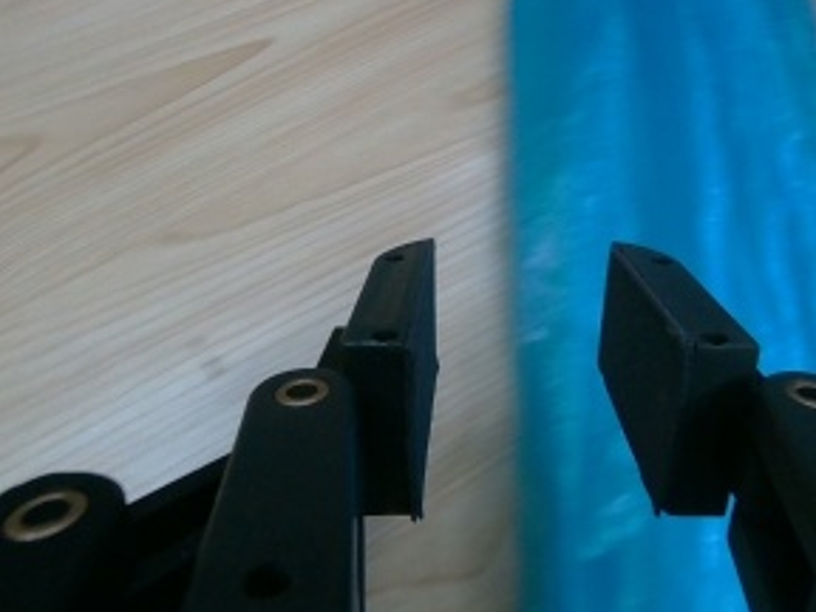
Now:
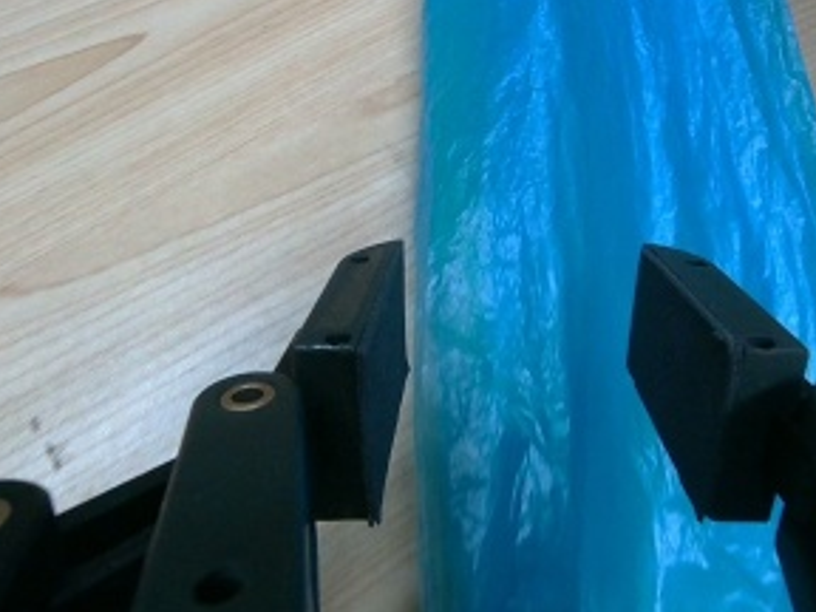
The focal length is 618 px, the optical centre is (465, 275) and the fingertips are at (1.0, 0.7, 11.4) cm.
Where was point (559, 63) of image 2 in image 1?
[626, 60]
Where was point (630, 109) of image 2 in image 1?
[685, 99]
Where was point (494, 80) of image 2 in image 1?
[568, 78]
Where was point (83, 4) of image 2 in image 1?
[222, 15]
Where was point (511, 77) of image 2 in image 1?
[583, 75]
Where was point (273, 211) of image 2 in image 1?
[383, 182]
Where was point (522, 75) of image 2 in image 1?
[594, 70]
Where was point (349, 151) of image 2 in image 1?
[445, 136]
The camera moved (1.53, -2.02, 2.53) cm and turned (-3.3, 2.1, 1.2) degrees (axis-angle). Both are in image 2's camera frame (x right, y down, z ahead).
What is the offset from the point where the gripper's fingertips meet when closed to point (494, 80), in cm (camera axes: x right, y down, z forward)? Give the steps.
Match in image 1: (568, 78)
Lens distortion: small
Corrected for the turn = (568, 78) rotated by (3.3, -2.1, -1.2) degrees = (542, 37)
Shift in x = 542 - 494 = 48 px
Pixels from centre = 542 - 465 = 77 px
Depth = (focal length · move right - pixels from centre · move ahead) / shift = (618 · 1.53 - 77 · 2.53) / 48 = (945.54 - 194.81) / 48 = 750.73 / 48 = 15.6 cm
Right of the camera = (x - centre x) · depth / focal length = (494 - 465) · 15.6 / 618 = 0.7 cm
Down from the camera = (y - centre y) · depth / focal length = (80 - 275) · 15.6 / 618 = -4.9 cm
From the fingertips = (right, down, depth) - fingertips = (0.7, -4.9, 15.6) - (1.0, 0.7, 11.4) = (-0.3, -5.6, 4.2) cm
Would closing now pinch that exact spot? no
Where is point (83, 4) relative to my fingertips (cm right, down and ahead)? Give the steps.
Match in image 1: (222, 15)
Lens distortion: small
Corrected for the turn = (222, 15) rotated by (3.3, -2.1, -1.2) degrees = (183, -27)
Shift in x = 183 - 83 = 100 px
Pixels from centre = 183 - 465 = -282 px
Depth = (focal length · move right - pixels from centre · move ahead) / shift = (618 · 1.53 - (-282) · 2.53) / 100 = (945.54 - (-713.46)) / 100 = 1659 / 100 = 16.6 cm
Right of the camera ≈ -10.4 cm
Down from the camera ≈ -7.4 cm
From the fingertips = (right, down, depth) - fingertips = (-10.4, -7.4, 16.6) - (1.0, 0.7, 11.4) = (-11.4, -8.1, 5.2) cm
Would closing now pinch that exact spot? no
